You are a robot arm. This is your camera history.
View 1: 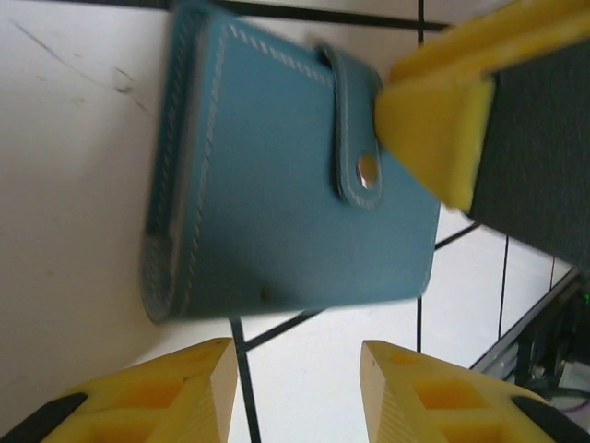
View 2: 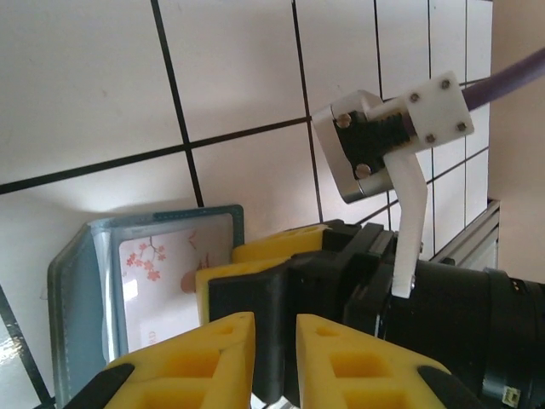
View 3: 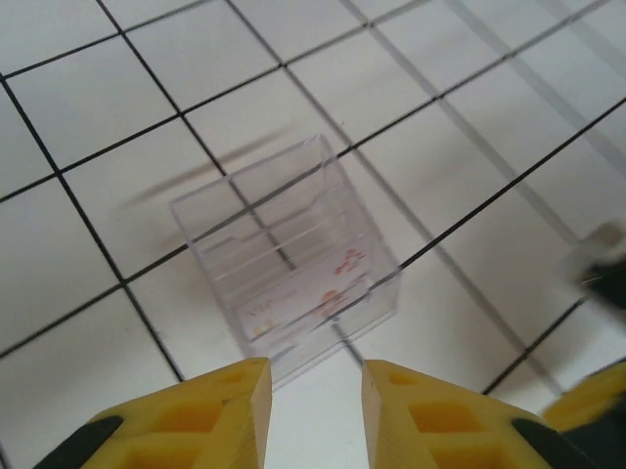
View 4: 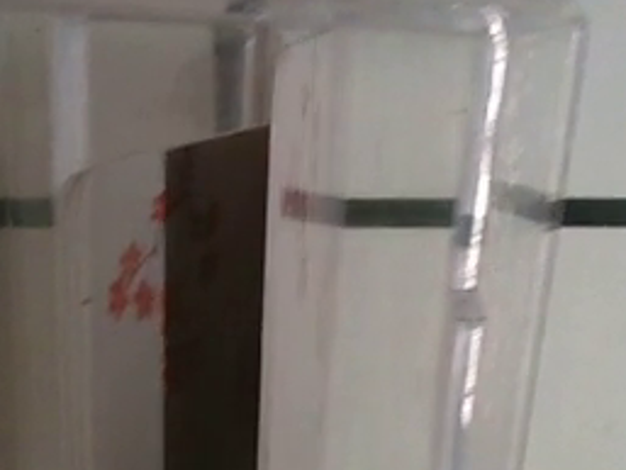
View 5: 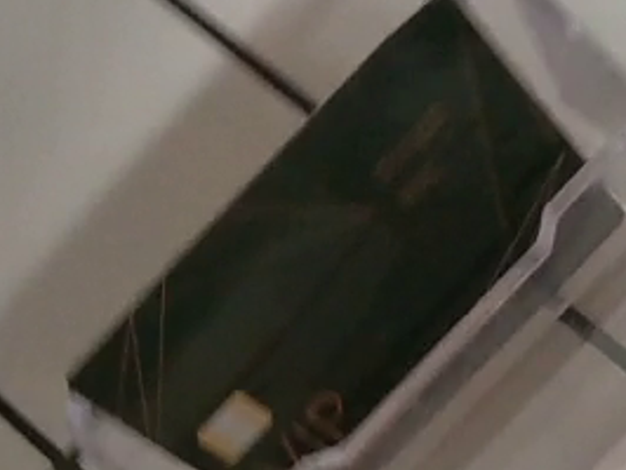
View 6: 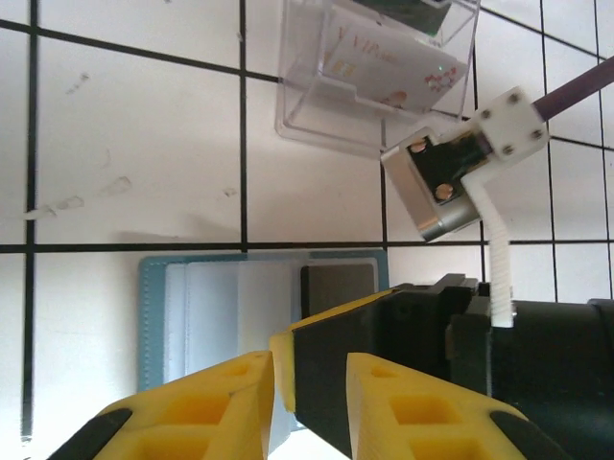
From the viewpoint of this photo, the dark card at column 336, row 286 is 236 millimetres away.
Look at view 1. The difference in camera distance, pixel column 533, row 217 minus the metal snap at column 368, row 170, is -25 millimetres.
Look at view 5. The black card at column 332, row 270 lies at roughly 154 millimetres from the camera.
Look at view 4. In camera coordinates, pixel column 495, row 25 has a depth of 122 millimetres.
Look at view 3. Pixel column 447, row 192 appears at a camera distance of 311 millimetres.
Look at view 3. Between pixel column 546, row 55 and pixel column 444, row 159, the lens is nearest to pixel column 444, row 159.
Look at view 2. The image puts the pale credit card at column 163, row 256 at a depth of 177 millimetres.
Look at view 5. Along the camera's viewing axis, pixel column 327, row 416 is 163 millimetres out.
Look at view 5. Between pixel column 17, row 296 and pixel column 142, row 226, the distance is 35 millimetres.
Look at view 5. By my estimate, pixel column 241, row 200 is 148 millimetres from the camera.
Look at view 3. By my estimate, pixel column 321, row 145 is 311 millimetres from the camera.
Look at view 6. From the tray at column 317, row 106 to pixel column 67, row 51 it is 135 millimetres.
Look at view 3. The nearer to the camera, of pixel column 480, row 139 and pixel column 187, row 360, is pixel column 187, row 360.
